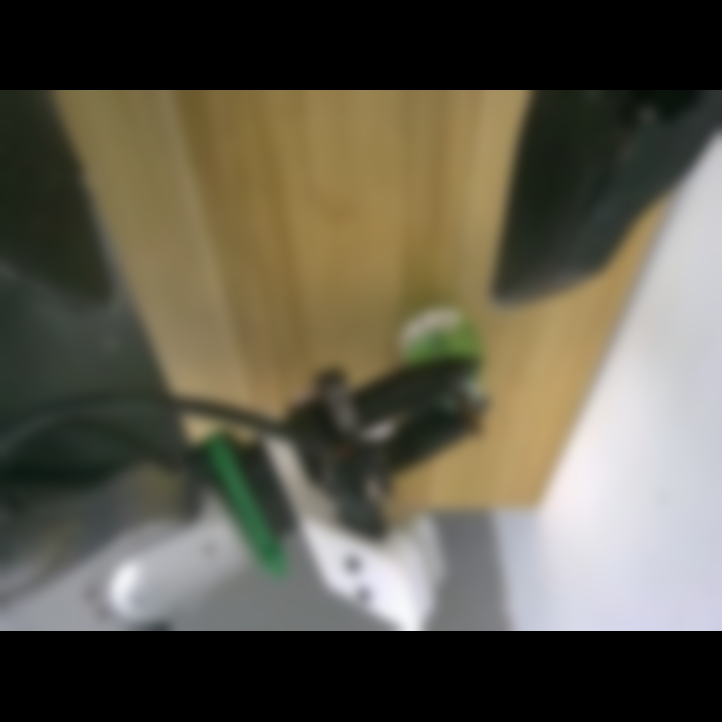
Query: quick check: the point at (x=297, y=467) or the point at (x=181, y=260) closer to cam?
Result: The point at (x=297, y=467).
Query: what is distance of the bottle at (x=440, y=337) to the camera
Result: 29.6 cm.
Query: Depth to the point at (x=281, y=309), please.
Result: 32.0 cm.
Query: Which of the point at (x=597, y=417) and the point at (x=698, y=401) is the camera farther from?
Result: The point at (x=597, y=417).
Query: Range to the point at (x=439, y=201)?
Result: 26.9 cm.
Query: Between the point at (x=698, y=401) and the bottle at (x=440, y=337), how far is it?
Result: 12.5 cm.
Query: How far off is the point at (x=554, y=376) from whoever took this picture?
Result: 36.8 cm.
